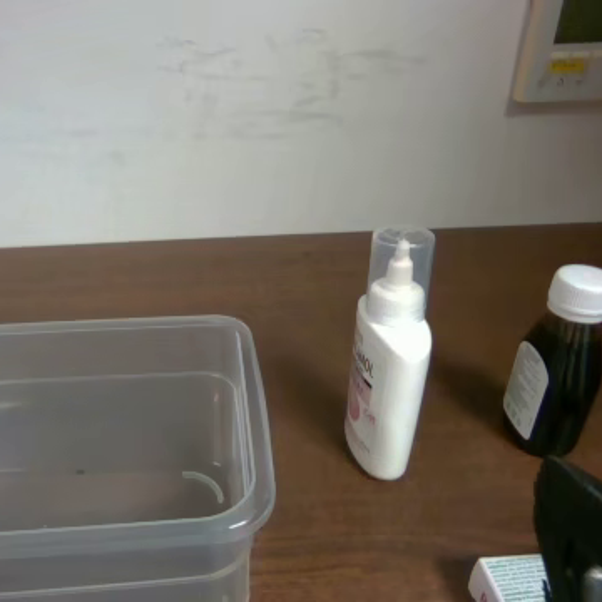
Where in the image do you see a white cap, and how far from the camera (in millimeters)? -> (582, 295), 279 mm
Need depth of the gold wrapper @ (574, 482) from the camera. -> This photo doesn't show any gold wrapper.
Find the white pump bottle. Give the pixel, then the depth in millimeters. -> (390, 372), 274 mm
